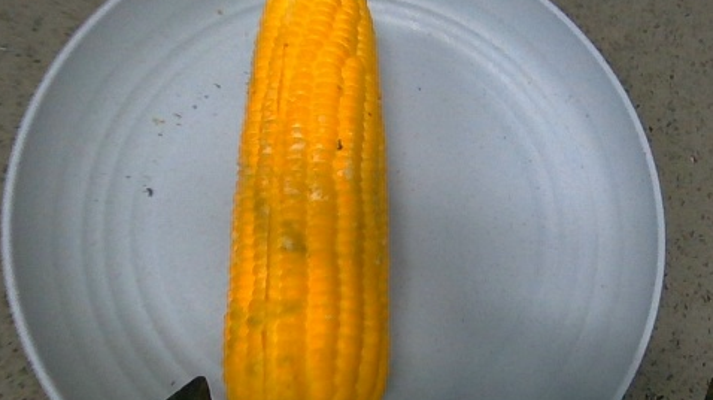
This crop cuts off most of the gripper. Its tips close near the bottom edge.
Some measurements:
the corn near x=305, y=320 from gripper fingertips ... 7 cm
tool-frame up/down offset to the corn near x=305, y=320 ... down: 3 cm
